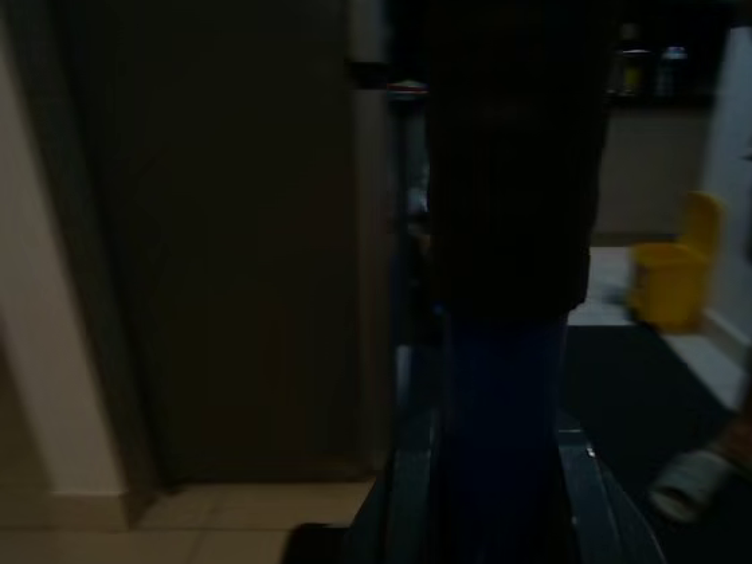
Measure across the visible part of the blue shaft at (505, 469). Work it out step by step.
Real size ≈ 1.6 cm
Endpoints: (443, 466), (550, 472)
Size in the image = √((550 − 443)² + (472 − 466)²) = 107 px
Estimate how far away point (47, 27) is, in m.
0.852
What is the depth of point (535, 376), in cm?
7.1
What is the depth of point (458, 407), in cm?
7.5
